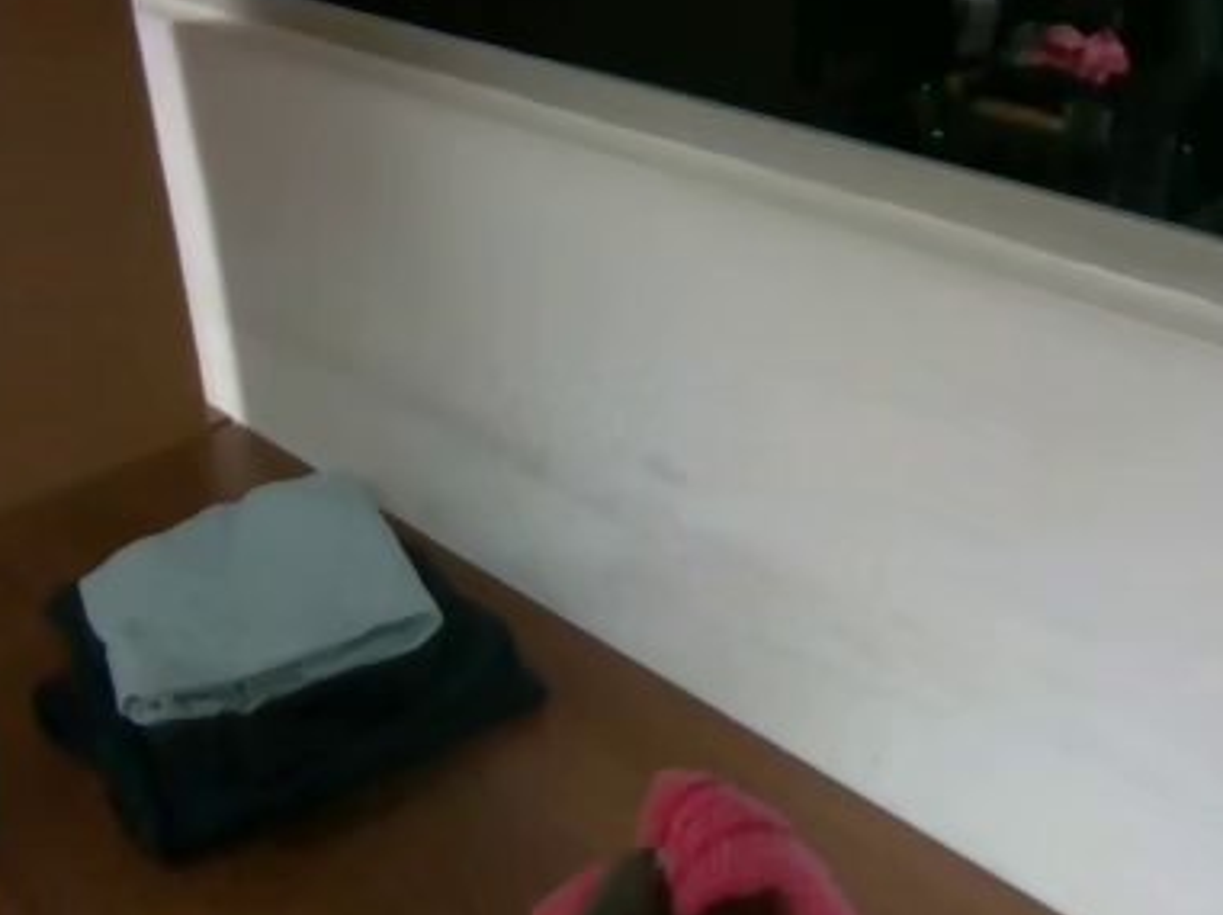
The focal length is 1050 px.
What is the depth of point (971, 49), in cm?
57.4
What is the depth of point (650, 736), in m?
0.723
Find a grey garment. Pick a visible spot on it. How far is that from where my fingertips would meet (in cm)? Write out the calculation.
Where the fingertips would meet: at (675, 907), depth ≈ 9.5 cm
Grey garment: at (271, 595), depth ≈ 69.5 cm
Forward = object depth - fingertip depth = 69.5 - 9.5 = 60.0 cm
Right of the fingertips ≈ -27.1 cm
Down from the fingertips ≈ 1.3 cm
Distance = √(forward² + right² + down²) = √(60.0² + (-27.1)² + 1.3²) = 65.8 cm
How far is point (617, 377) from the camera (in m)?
0.673
